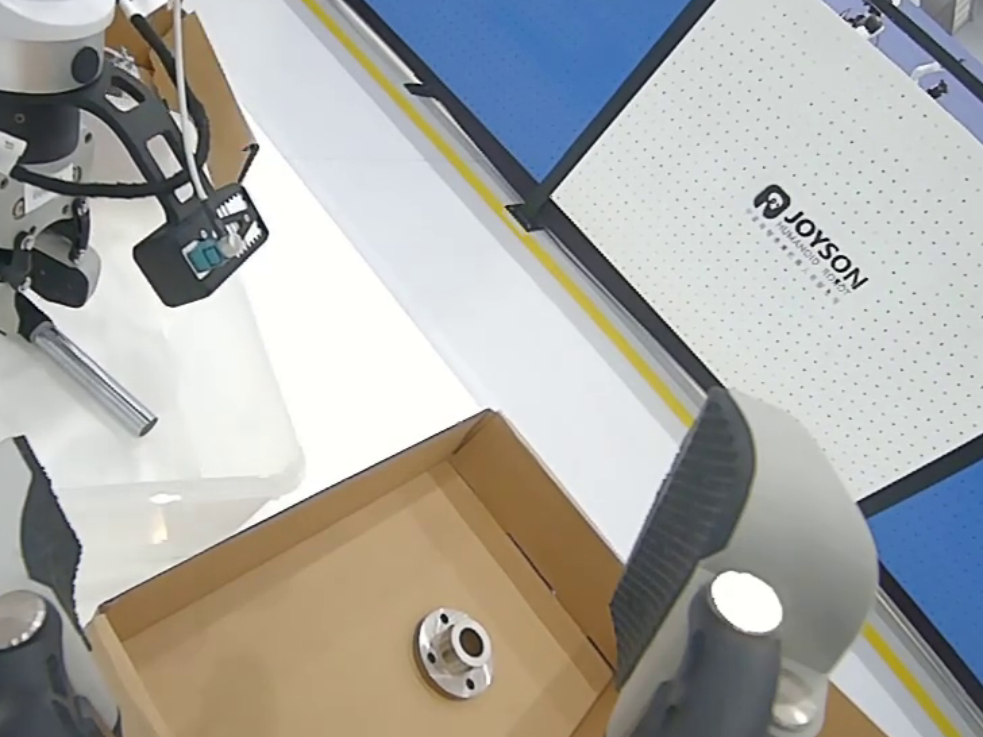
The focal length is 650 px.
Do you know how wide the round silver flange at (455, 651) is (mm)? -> 46 mm
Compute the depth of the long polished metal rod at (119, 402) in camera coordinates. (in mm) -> 370 mm
